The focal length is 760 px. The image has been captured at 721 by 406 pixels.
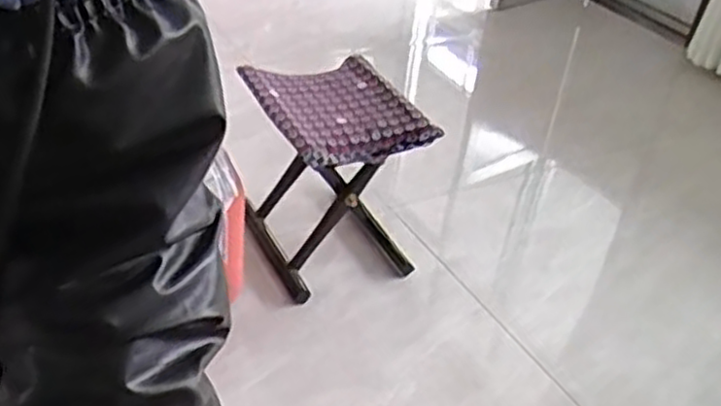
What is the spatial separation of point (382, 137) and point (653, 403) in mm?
694

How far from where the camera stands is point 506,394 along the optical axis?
136.1 centimetres

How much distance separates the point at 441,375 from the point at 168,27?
1185 millimetres

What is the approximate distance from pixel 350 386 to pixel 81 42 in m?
1.124

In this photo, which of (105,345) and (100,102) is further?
(105,345)

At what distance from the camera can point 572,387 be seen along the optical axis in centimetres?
150.0

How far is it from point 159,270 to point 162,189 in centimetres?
4.3

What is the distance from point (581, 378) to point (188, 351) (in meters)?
1.266

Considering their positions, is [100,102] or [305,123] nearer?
[100,102]

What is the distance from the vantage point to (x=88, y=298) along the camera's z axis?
32.6 centimetres

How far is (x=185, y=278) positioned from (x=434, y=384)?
1083 millimetres

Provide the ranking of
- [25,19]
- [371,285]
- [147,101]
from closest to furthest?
1. [25,19]
2. [147,101]
3. [371,285]

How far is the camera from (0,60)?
10.88 inches

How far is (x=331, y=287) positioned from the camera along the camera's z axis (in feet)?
5.061

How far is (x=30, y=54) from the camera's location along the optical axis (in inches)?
10.84

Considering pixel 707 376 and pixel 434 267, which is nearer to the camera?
pixel 707 376

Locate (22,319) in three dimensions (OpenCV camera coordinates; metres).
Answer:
(-0.152, 0.052, 0.340)

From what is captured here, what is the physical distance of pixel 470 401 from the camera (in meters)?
1.357

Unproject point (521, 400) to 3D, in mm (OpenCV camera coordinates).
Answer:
(288, 354, 1352)

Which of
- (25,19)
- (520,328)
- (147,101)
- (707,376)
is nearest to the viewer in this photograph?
(25,19)

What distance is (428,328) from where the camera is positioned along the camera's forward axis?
4.846 ft

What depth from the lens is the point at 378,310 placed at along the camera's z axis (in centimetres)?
150.6

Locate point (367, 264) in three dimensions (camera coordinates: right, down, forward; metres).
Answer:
(0.016, 0.133, 1.625)
